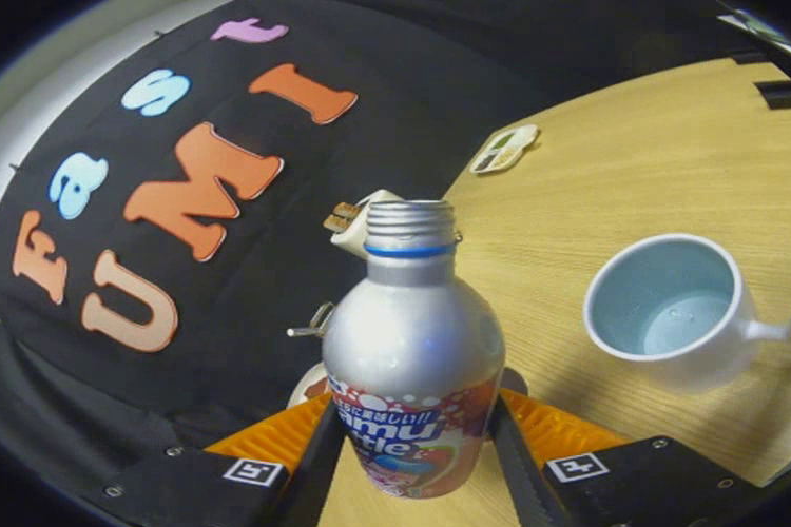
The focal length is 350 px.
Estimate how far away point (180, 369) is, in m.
0.677
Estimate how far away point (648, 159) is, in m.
0.224
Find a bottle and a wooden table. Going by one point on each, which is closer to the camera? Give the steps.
Bottle: pixel (411, 351), depth ~ 9.3 cm
Wooden table: pixel (670, 157), depth ~ 20.0 cm
Compare the depths: 9.3 < 20.0
Closer: bottle
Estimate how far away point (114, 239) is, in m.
0.568
